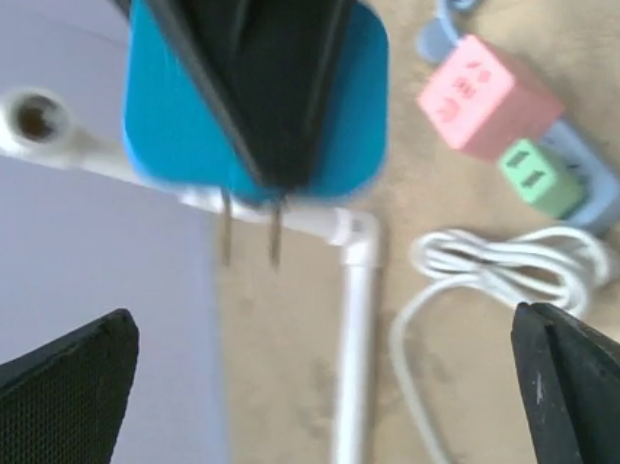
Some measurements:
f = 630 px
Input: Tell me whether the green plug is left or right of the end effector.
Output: right
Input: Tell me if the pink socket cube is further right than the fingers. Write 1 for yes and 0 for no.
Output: 1
